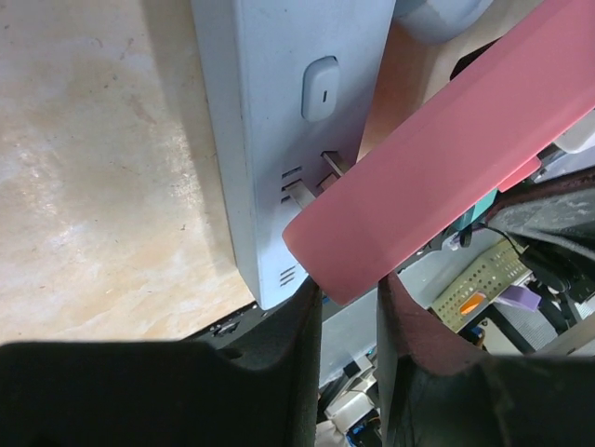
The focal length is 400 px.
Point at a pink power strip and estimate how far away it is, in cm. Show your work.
Pixel: (582, 44)
Endpoints: (462, 72), (534, 157)
Size in pixels = sqrt((534 - 462)^2 + (157 - 72)^2) = 111 px
True size: about 3.0 cm
Depth = focal length * true size / size in pixels = 400 * 3.0 / 111 = 10.8 cm
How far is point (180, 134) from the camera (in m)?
0.120
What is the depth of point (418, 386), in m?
0.068
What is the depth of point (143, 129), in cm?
11.0
